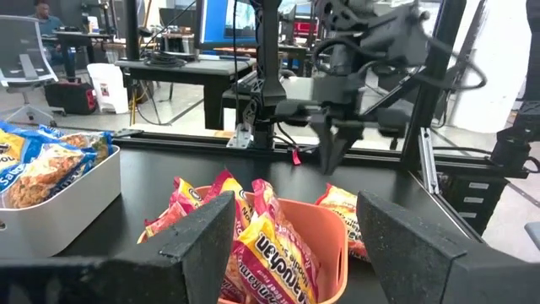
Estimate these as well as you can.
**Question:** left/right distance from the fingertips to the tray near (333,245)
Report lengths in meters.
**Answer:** right 0.063

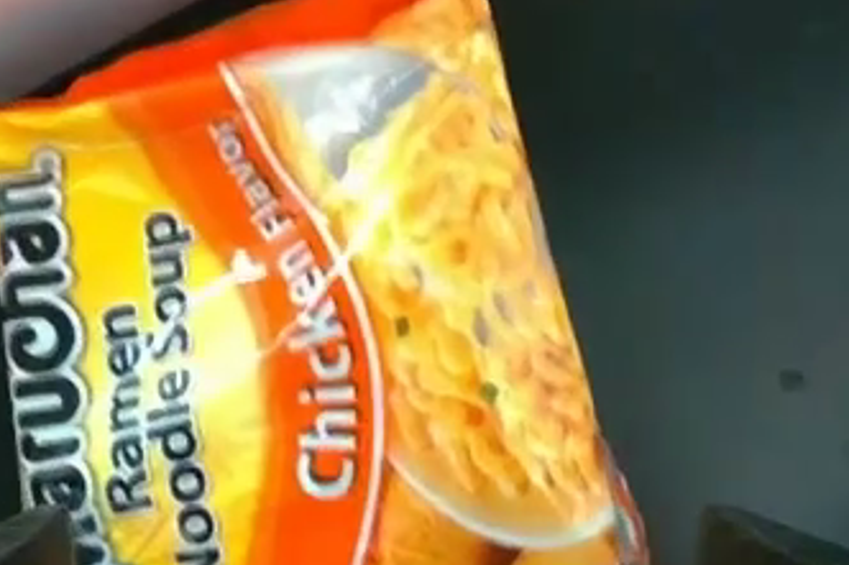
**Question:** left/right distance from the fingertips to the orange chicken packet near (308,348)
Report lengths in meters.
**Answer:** left 0.011

